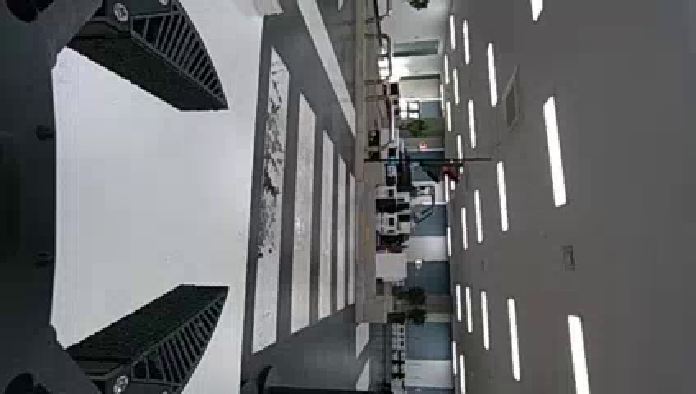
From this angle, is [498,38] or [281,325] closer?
[281,325]

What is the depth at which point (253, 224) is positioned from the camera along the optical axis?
2.390 m

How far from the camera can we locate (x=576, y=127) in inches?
139.33

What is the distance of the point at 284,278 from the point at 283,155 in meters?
1.015

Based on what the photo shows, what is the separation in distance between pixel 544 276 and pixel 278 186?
140.51 inches

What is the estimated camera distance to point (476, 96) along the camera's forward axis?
812.1cm

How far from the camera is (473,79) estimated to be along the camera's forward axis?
27.816ft

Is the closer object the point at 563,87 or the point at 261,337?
the point at 261,337

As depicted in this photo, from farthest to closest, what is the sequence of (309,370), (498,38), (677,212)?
1. (498,38)
2. (309,370)
3. (677,212)

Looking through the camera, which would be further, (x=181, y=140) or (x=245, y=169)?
(x=245, y=169)

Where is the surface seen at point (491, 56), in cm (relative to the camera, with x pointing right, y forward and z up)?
(265.8, 683.3, 267.8)

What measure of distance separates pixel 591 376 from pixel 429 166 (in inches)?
161.70

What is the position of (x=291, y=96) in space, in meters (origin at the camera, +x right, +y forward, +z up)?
(-0.559, 3.197, 0.893)

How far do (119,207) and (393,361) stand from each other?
562.44 inches

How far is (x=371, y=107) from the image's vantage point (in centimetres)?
787.5

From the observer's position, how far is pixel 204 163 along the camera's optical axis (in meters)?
0.529

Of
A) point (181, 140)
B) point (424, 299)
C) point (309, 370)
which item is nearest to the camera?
point (181, 140)

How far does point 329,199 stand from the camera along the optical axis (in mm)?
4541

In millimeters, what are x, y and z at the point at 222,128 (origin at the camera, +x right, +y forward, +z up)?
(-216, 587, 110)

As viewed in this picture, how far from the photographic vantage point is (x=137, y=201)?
406mm

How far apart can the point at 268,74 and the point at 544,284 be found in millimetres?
4061

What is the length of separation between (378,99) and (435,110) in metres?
5.956

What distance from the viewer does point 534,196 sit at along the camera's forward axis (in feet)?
15.601
